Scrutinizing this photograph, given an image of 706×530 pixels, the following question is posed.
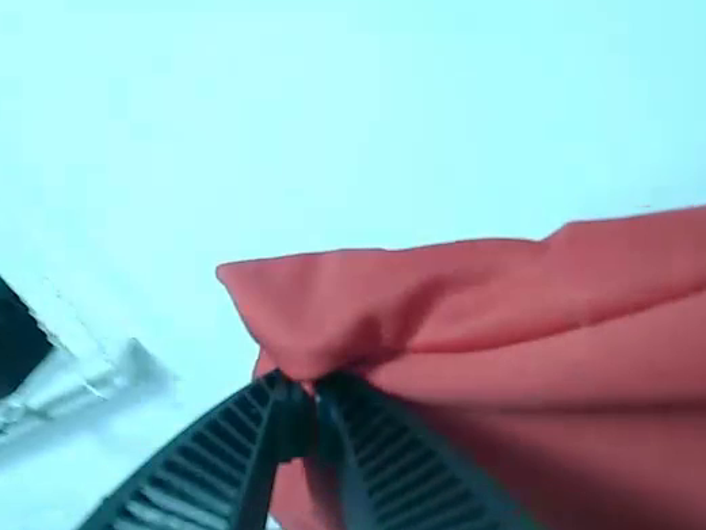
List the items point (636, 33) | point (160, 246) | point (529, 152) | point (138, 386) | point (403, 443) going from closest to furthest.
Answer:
1. point (403, 443)
2. point (636, 33)
3. point (529, 152)
4. point (160, 246)
5. point (138, 386)

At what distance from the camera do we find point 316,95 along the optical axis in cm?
39.9

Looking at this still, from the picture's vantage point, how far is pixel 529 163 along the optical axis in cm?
40.8

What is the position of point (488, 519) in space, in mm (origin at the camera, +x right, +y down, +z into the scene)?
(19, 35, 84)

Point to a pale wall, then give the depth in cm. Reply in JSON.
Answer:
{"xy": [388, 83], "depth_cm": 39.2}

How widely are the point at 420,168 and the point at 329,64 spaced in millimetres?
90

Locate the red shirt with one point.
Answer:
[523, 340]

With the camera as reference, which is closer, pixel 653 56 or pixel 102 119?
pixel 653 56

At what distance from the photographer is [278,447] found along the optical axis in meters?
0.12

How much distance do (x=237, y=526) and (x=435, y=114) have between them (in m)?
0.35

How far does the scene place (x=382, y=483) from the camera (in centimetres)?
9.4

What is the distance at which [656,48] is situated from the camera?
36.8 cm

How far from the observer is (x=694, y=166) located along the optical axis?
0.40 meters

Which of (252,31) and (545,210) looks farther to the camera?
(545,210)

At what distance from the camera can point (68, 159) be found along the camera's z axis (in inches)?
17.19

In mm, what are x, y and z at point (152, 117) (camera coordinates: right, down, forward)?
(-136, -100, 415)

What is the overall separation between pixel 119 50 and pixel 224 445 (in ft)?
1.19

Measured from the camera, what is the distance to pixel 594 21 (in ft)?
1.19

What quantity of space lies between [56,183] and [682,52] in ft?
1.39
